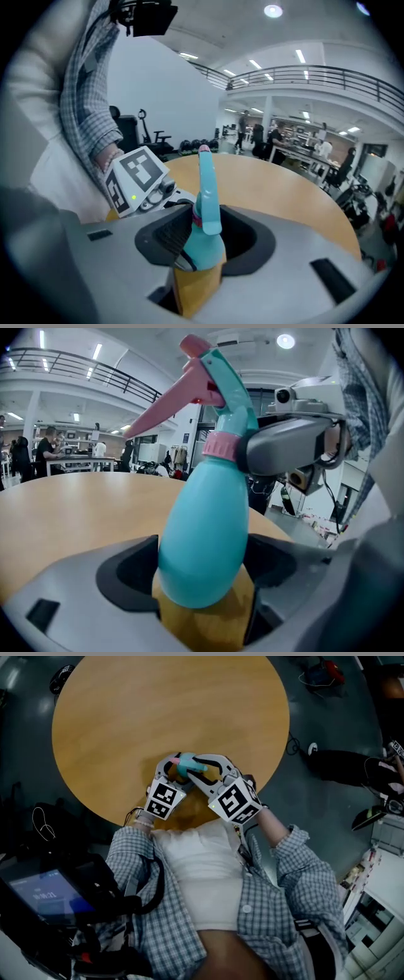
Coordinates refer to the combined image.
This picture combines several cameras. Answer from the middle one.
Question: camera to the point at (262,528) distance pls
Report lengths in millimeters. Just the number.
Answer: 244

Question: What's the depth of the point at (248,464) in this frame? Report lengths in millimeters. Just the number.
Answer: 57

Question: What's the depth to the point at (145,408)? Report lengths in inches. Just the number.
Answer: 95.4

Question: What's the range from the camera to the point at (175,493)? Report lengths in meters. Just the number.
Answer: 0.403

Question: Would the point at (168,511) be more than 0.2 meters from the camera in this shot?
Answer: Yes.

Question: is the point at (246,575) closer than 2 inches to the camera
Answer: No.

